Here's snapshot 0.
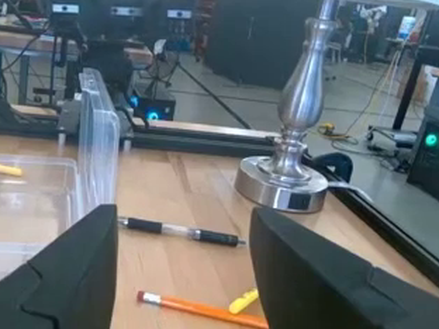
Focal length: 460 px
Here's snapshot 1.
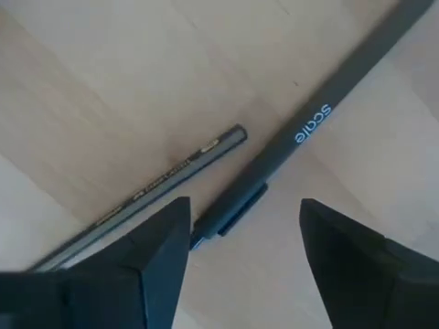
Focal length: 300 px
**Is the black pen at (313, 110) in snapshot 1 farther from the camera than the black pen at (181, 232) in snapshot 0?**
No.

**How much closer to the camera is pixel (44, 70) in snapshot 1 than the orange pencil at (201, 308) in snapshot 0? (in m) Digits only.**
0.28

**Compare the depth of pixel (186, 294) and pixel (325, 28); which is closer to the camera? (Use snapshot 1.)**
pixel (325, 28)

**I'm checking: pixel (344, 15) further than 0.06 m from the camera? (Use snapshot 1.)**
Yes.

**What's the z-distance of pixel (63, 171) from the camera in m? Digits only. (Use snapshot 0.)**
0.58

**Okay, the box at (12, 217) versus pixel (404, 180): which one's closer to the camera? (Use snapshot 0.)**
box at (12, 217)

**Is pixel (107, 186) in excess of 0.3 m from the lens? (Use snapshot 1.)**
No.

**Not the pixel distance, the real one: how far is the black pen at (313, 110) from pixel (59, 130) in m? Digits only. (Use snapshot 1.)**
0.10

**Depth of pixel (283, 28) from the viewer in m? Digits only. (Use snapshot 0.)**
4.24

